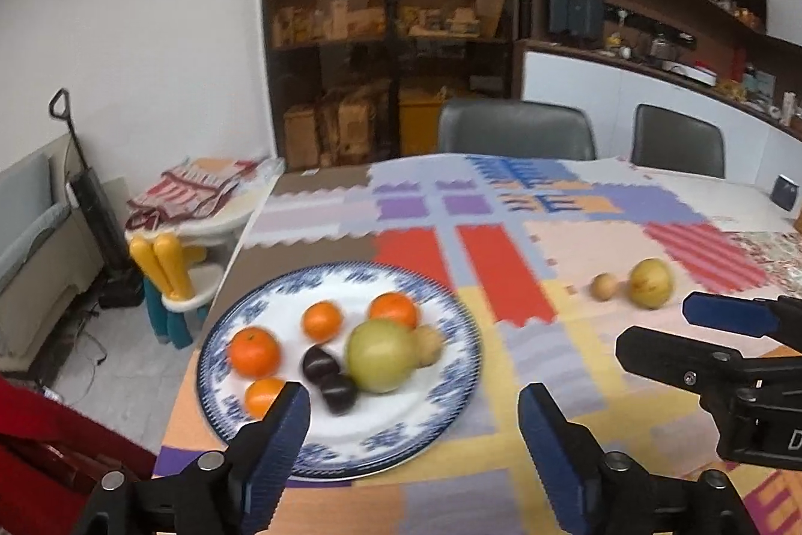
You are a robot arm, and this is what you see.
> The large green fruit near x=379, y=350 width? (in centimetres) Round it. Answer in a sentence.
Width-wise, the large green fruit near x=379, y=350 comes in at 5 cm.
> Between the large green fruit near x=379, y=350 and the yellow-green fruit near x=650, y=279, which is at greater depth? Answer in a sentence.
Out of the large green fruit near x=379, y=350 and the yellow-green fruit near x=650, y=279, the one further from the camera is the yellow-green fruit.
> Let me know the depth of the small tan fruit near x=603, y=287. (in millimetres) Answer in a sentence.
From where the picture was taken, the small tan fruit near x=603, y=287 is about 317 mm away.
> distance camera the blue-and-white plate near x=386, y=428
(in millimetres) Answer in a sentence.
In camera coordinates, the blue-and-white plate near x=386, y=428 has a depth of 221 mm.
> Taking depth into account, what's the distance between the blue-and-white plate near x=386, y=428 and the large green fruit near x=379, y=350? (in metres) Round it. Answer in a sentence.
Measured in 3D, the distance from the blue-and-white plate near x=386, y=428 to the large green fruit near x=379, y=350 is 0.05 m.
